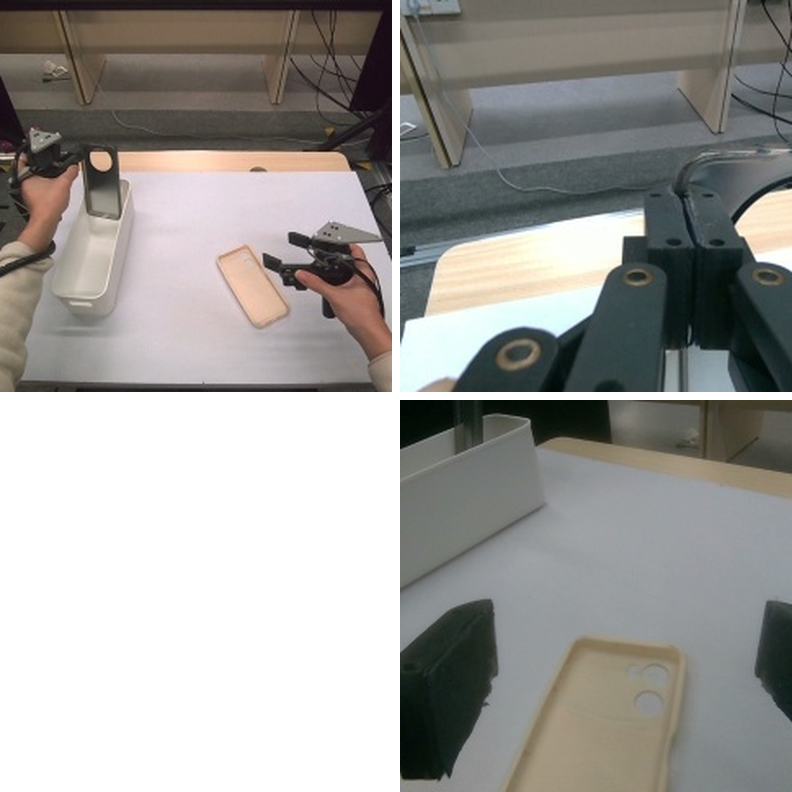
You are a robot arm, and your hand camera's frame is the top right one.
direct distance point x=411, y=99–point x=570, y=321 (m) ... 2.27
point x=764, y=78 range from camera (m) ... 2.16
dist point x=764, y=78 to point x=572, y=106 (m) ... 1.17
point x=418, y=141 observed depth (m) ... 1.89
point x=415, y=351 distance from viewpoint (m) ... 0.29
